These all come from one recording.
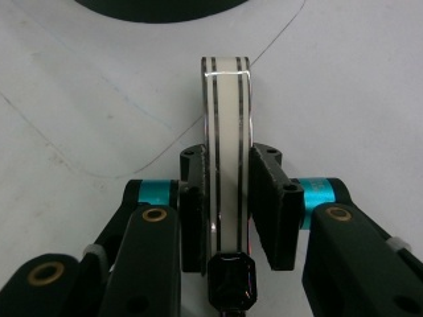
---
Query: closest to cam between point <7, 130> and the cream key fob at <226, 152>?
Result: the cream key fob at <226, 152>
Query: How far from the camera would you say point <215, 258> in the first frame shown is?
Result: approx. 0.083 m
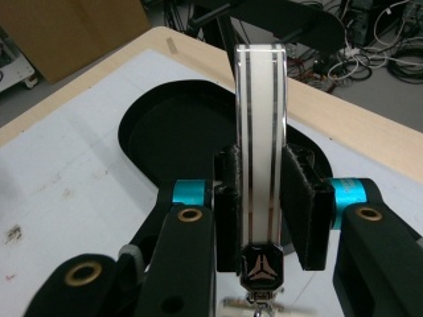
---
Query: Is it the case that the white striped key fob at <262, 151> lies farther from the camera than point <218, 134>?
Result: nope
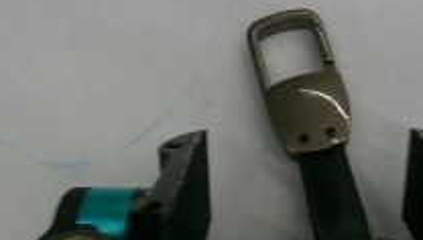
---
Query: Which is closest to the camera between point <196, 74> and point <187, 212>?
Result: point <187, 212>
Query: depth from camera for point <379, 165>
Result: approx. 0.106 m
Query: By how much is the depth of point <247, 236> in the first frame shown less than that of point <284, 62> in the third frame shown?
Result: 0.035 m
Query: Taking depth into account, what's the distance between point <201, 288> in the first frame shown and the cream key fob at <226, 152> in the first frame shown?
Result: approx. 0.047 m
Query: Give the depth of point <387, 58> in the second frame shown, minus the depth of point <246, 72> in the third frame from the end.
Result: 1.171 m
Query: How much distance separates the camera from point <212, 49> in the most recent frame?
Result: approx. 0.128 m
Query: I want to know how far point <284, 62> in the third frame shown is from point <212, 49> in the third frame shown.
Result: approx. 0.021 m
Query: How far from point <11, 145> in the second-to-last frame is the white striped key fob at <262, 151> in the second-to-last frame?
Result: approx. 0.501 m
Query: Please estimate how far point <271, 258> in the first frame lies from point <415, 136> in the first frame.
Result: approx. 0.080 m
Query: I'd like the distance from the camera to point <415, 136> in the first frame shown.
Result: approx. 0.114 m
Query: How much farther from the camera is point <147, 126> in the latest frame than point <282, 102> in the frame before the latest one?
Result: 0.031 m
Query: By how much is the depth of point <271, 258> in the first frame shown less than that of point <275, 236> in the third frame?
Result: 0.026 m
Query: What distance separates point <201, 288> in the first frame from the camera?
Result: approx. 0.096 m
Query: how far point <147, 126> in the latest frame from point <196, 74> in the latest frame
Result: approx. 0.020 m
